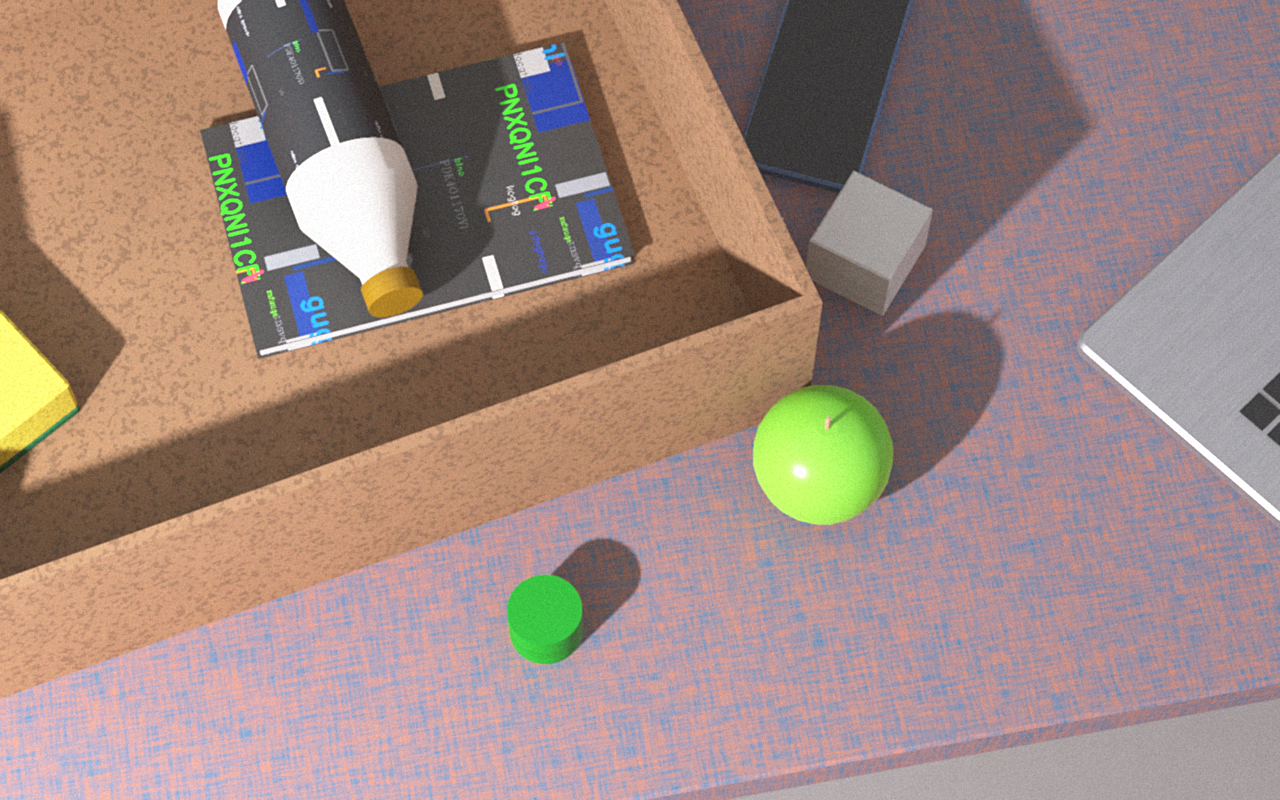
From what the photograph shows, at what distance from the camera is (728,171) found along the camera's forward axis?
1364mm

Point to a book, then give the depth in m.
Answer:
[473,208], 1.444 m

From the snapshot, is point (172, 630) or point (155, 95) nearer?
point (172, 630)

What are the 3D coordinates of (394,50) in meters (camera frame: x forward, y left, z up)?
(1.500, 0.141, 0.200)

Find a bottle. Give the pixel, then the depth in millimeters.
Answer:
[331, 138], 1384 millimeters

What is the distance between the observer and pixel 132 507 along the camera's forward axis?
137.6cm

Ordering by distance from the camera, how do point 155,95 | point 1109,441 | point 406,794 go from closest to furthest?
point 406,794, point 1109,441, point 155,95

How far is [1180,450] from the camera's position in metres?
1.395

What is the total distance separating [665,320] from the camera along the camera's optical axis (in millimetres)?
1425

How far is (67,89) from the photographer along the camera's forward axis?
1488 millimetres

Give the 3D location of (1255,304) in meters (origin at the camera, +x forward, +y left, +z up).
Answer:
(1.420, -0.334, 0.052)

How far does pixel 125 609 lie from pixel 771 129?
1.482 ft

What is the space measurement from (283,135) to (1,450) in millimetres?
222

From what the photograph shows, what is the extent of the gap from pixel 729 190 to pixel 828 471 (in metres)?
0.163

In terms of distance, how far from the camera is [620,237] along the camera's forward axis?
1.436 metres

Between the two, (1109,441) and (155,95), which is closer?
(1109,441)

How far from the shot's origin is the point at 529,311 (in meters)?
1.427

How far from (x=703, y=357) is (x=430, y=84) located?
28.1 cm

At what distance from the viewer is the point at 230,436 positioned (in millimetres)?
1394
